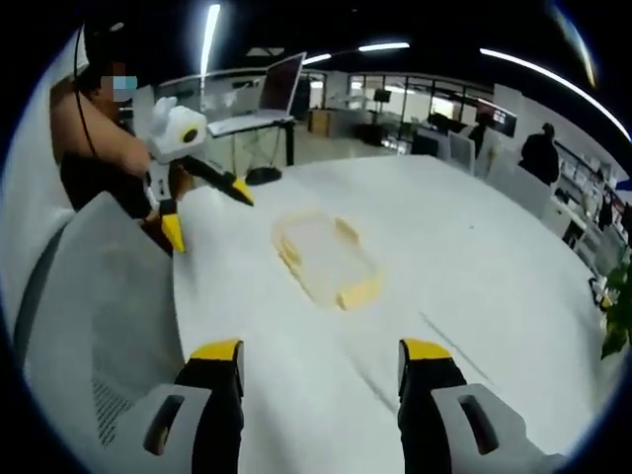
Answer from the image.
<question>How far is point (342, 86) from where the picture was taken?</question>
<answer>4.303 m.</answer>
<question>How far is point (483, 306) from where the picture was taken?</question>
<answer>0.236 m.</answer>
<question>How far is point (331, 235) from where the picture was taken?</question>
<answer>0.351 m.</answer>
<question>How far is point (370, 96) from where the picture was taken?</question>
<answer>4.345 m.</answer>
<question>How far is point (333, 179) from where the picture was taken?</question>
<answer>0.556 m.</answer>
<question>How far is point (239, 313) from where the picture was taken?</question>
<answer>0.224 m.</answer>
